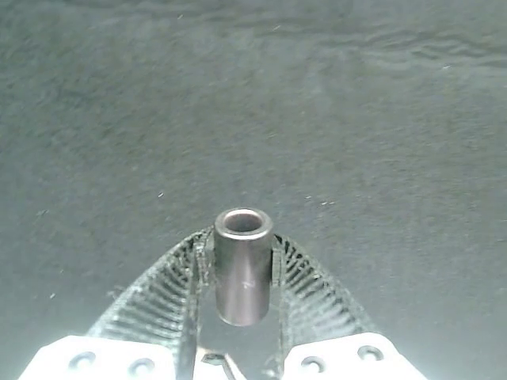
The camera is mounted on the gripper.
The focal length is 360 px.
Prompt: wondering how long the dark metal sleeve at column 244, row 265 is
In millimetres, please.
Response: I'd say 42 mm.

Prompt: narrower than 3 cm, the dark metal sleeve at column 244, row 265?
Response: Yes

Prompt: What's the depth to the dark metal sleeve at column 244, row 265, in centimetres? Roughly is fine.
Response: Its depth is about 12 cm.

